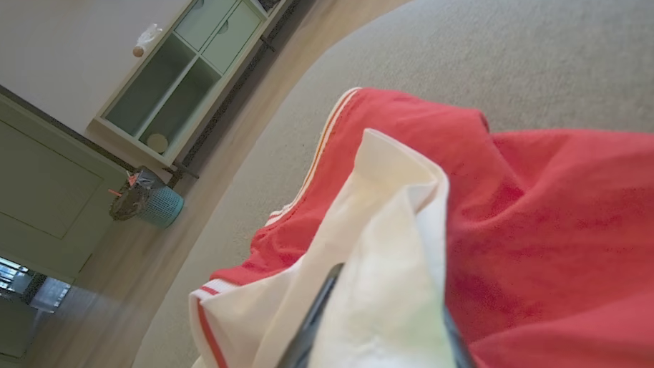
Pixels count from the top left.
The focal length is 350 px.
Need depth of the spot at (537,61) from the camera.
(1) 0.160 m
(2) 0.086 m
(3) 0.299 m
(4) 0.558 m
1
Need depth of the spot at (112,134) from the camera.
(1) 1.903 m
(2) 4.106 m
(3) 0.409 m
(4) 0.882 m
1
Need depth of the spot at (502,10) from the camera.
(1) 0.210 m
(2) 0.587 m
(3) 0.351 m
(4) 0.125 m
1
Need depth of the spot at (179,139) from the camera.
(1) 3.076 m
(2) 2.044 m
2
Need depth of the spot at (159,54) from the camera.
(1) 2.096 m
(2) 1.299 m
1
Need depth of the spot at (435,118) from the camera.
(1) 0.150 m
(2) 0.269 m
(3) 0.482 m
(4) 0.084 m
1
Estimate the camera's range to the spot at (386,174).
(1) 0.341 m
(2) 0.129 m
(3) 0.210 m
2
